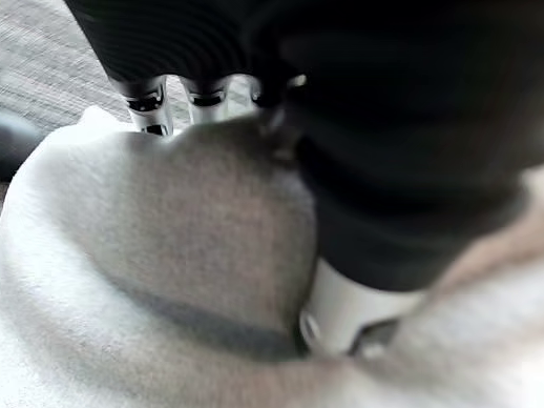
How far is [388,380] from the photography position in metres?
0.104

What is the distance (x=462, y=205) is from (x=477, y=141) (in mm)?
12

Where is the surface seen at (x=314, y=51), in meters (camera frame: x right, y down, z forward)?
(0.007, -0.026, 0.059)

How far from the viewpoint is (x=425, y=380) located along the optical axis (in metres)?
0.104

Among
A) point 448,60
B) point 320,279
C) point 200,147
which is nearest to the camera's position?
point 448,60

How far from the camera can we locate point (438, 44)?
0.047 metres

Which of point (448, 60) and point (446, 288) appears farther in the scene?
point (446, 288)

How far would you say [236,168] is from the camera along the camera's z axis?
0.389 feet

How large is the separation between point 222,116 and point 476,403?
0.138 metres

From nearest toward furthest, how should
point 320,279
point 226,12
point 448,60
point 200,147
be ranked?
point 448,60 → point 226,12 → point 320,279 → point 200,147

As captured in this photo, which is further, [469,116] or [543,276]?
[543,276]

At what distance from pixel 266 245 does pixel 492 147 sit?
0.075m

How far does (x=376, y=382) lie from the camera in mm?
103

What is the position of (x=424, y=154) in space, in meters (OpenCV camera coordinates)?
(0.024, -0.008, 0.054)

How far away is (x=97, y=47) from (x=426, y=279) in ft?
0.331

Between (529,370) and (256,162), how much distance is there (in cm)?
11.1

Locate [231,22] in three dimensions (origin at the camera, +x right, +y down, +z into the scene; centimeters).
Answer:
(-0.8, -3.7, 7.1)

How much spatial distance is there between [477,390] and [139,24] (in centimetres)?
14.1

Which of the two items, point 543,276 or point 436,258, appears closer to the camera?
point 436,258

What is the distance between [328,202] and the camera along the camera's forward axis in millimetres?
70

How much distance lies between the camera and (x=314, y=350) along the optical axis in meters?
0.107

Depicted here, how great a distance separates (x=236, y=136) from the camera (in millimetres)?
120

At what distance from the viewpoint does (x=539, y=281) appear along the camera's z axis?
11.0 centimetres
